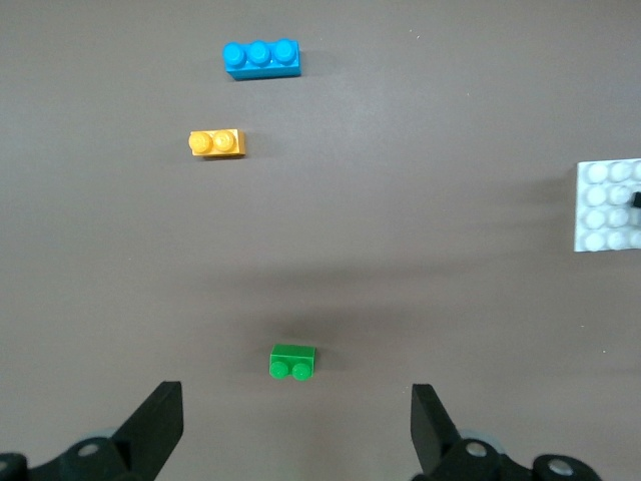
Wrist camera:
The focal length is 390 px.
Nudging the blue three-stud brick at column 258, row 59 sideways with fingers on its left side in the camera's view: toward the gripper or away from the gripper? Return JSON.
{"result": "toward the gripper"}

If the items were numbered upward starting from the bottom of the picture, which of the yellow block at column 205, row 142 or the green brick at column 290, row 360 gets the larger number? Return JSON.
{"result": "the yellow block"}

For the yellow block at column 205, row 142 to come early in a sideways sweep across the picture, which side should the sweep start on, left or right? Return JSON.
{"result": "left"}

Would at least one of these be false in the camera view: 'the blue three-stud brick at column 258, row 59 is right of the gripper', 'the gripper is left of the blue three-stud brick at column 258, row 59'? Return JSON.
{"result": "yes"}

